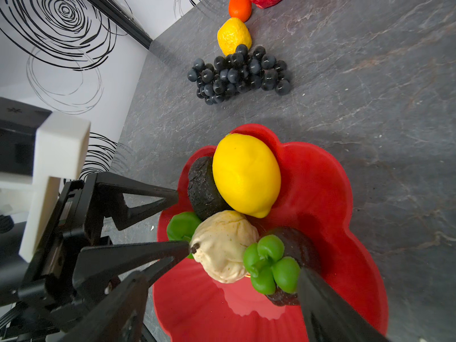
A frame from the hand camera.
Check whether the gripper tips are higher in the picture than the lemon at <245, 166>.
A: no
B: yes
A
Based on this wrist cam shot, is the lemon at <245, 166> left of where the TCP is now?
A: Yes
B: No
B
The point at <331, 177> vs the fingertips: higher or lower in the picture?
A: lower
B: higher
B
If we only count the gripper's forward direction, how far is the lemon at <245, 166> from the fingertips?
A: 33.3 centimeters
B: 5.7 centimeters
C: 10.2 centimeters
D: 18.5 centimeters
C
